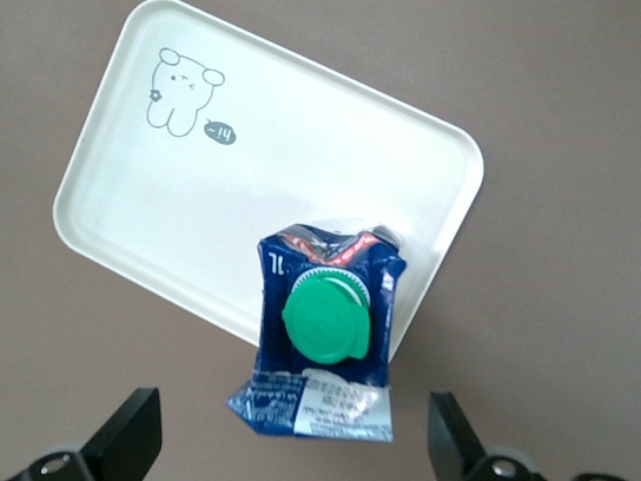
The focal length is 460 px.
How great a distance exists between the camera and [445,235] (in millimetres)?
346

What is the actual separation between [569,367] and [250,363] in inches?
9.89

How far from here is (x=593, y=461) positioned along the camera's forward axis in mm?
346

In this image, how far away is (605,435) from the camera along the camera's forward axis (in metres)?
0.344

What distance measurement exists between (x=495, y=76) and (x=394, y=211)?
0.414 ft

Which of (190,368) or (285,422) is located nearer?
(285,422)

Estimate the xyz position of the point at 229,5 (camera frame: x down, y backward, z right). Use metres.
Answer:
(-0.187, -0.360, -0.073)

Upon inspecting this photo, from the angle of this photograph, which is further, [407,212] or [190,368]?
[190,368]

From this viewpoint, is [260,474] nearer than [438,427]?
No

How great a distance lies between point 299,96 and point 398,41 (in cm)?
8.6

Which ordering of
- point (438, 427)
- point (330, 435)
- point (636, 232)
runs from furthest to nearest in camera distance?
point (636, 232) → point (330, 435) → point (438, 427)

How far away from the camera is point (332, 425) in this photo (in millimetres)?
196

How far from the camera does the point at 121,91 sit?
37.6cm

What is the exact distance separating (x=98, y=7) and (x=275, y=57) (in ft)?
0.515

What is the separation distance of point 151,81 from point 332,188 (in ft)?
0.566

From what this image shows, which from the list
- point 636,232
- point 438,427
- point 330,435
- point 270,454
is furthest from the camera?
point 270,454

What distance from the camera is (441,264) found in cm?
35.2

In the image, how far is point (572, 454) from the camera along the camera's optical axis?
0.348 m

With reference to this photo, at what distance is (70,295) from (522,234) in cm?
37.8

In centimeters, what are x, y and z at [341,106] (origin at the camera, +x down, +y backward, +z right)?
(-10.4, -35.2, 1.6)

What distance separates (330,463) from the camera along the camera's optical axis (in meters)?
0.375

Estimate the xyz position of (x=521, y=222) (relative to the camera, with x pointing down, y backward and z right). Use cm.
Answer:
(-1.4, -34.1, 15.2)

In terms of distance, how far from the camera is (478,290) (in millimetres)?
349
